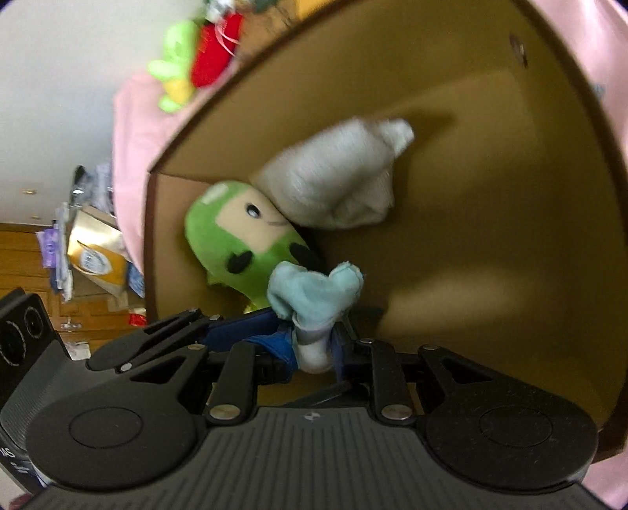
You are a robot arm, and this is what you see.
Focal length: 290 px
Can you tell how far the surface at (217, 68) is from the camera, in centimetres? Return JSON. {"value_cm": 38.9}
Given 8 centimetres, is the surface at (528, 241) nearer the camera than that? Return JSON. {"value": false}
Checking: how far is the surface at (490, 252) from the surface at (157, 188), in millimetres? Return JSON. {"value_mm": 295}
